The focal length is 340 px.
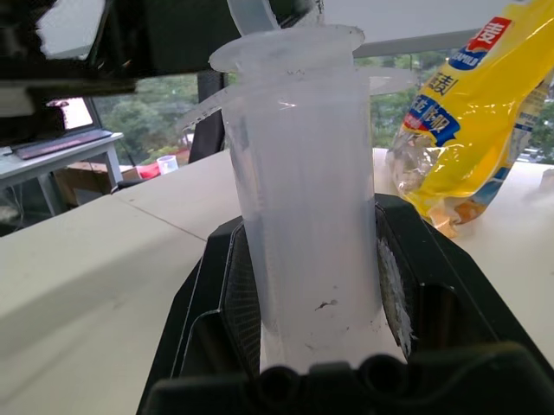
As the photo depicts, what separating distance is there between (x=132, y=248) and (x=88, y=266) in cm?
4.8

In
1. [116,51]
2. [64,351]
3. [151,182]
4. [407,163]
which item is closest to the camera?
[116,51]

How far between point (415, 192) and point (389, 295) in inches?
11.62

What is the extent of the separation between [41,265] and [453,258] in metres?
0.425

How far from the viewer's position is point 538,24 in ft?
0.910

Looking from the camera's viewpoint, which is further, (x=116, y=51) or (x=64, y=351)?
(x=64, y=351)

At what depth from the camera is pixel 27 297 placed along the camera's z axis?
1.040 ft

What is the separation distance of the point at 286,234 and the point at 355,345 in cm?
3.4

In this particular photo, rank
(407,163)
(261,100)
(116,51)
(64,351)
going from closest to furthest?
1. (261,100)
2. (116,51)
3. (64,351)
4. (407,163)

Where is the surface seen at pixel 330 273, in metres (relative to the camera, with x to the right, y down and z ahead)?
(0.014, 0.016, 0.080)

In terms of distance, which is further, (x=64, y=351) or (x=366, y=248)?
(x=64, y=351)

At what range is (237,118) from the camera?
0.076 m

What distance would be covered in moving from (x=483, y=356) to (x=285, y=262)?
0.042 m

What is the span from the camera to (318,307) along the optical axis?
8.2 centimetres

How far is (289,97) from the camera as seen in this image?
71mm

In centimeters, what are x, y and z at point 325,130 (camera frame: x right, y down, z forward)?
(1.1, -1.7, 7.3)

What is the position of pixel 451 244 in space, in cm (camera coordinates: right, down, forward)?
(3.5, 0.7, 6.7)

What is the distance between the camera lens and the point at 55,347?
25.7 centimetres

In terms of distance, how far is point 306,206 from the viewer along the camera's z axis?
0.249 ft

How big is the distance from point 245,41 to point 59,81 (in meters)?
0.064

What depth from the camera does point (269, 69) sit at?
0.245 ft

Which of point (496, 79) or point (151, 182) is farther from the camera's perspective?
point (151, 182)

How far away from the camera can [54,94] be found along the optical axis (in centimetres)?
10.2
